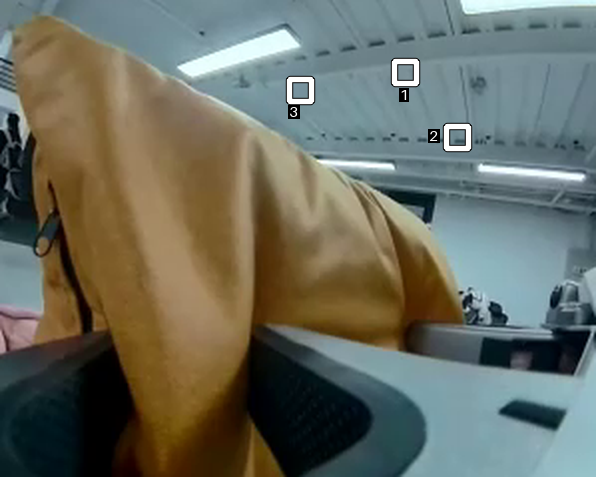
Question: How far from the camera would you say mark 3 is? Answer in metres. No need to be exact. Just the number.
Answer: 3.1

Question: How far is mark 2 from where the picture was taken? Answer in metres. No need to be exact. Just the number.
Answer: 3.6

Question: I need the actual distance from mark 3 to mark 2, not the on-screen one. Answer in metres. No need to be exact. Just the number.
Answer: 2.0

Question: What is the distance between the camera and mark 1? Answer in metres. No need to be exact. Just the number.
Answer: 2.5

